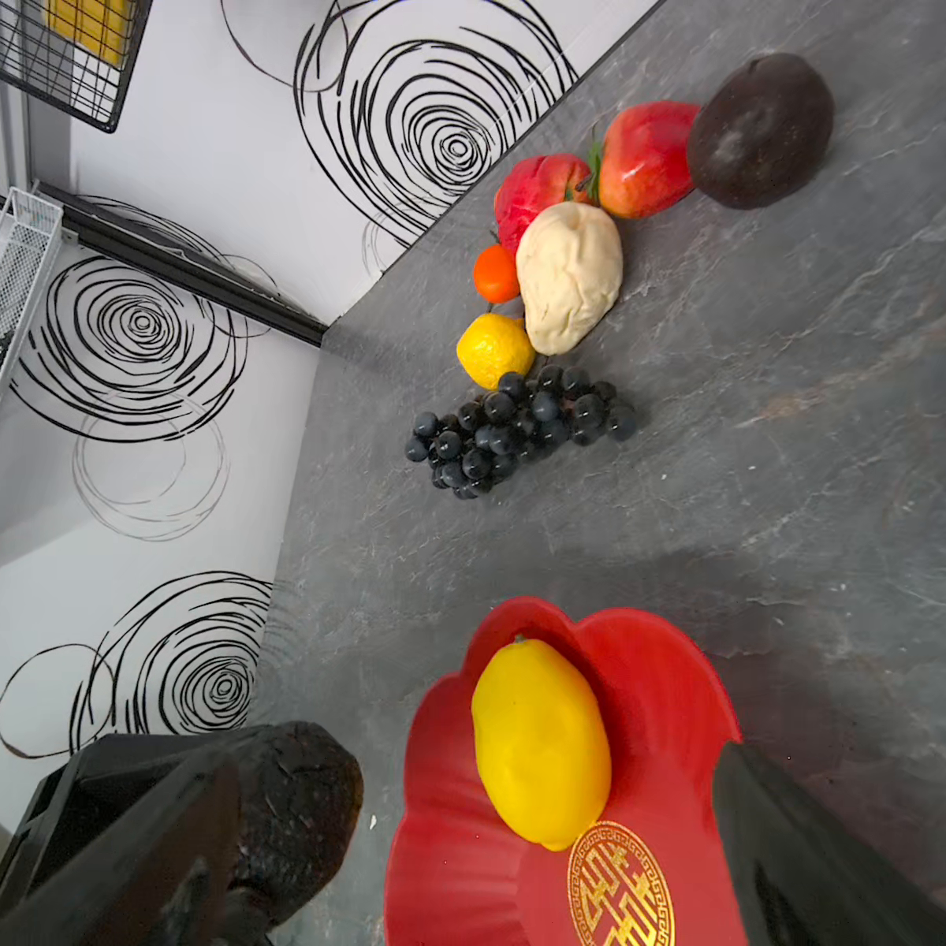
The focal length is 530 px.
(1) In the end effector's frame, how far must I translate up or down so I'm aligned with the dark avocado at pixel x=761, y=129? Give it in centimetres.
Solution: The gripper's vertical error to the dark avocado at pixel x=761, y=129, expressed in its own frame, is 11.0 cm up.
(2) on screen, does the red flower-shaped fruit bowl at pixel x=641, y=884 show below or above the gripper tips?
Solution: The red flower-shaped fruit bowl at pixel x=641, y=884 appears below the gripper tips in the photo.
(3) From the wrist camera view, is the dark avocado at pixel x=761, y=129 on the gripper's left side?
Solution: no
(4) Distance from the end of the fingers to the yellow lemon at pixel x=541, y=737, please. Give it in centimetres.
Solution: 14.9 cm from the fingertips.
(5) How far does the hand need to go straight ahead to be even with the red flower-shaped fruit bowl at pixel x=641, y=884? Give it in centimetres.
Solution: Around 7.5 cm to go.
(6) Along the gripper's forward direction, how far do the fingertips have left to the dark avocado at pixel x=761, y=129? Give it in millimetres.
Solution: 217 mm more.
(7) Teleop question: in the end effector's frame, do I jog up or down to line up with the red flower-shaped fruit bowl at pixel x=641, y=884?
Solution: The gripper should go down.
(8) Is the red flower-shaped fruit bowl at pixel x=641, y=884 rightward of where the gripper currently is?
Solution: yes
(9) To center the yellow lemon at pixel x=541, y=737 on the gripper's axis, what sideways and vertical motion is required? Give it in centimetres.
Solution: The gripper should go 2.7 cm right and 11.1 cm down.
